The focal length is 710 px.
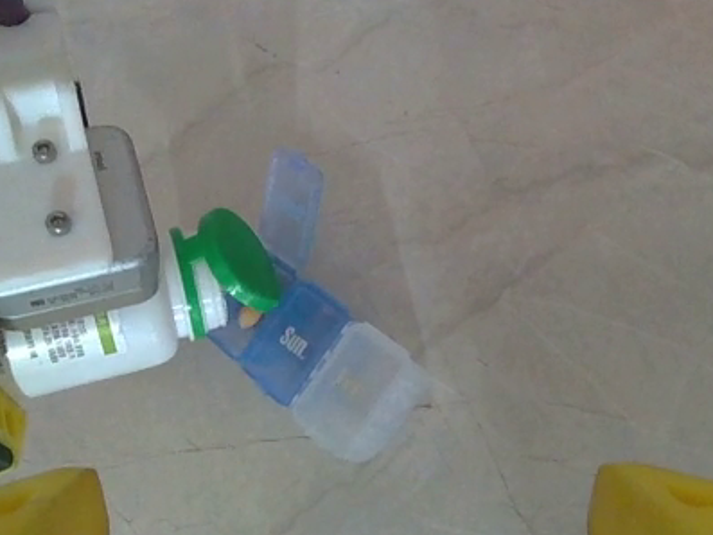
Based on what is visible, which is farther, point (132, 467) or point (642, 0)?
point (132, 467)

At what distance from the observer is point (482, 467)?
224 mm

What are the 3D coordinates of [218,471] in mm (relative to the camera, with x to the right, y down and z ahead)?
(-52, 76, 267)

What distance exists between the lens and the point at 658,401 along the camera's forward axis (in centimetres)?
20.9

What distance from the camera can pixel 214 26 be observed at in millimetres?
369

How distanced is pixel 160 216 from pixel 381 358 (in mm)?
149

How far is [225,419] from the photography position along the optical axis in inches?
10.78

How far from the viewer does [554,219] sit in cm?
24.4

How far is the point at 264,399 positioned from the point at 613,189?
14.6 cm

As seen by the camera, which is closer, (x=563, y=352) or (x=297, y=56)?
(x=563, y=352)

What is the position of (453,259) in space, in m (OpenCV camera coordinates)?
(0.035, -0.003, 0.255)

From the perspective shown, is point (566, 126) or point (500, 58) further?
point (500, 58)

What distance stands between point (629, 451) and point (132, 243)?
15.0cm

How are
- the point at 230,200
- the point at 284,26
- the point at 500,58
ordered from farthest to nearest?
the point at 284,26
the point at 230,200
the point at 500,58

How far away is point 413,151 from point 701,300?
0.12m

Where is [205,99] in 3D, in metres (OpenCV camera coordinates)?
(-0.076, -0.084, 0.349)

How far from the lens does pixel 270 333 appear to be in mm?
251

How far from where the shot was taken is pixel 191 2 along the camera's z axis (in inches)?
15.26

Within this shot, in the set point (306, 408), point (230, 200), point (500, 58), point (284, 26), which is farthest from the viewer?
point (284, 26)

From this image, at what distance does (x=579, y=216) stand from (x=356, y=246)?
84 mm

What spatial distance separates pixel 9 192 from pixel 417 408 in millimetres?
145

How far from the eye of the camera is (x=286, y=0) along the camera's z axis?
0.35m

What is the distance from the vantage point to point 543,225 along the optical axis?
0.803 ft
